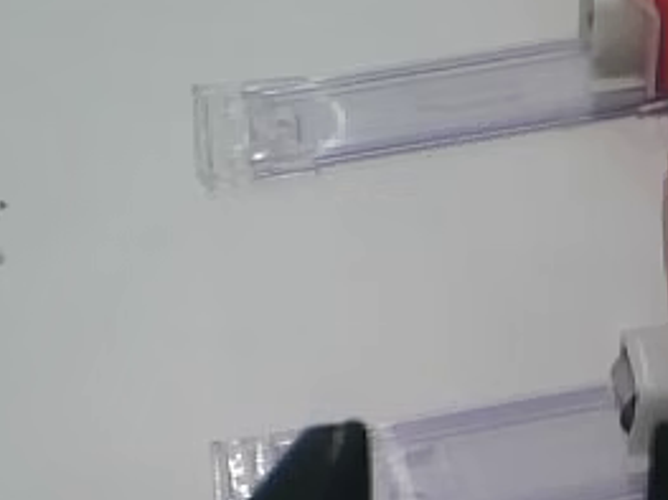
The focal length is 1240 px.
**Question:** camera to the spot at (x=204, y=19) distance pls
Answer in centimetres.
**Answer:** Roughly 43.2 centimetres from the viewpoint.

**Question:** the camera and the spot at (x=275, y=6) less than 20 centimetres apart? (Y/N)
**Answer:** N

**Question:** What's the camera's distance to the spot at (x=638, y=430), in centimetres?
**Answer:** It's roughly 29.9 centimetres from the lens.

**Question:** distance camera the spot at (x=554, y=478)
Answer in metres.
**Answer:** Close to 0.324 metres.

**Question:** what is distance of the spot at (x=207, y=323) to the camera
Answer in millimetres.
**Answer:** Around 367 millimetres.

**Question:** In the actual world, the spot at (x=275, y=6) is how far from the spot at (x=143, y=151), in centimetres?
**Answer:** It's about 7.1 centimetres.

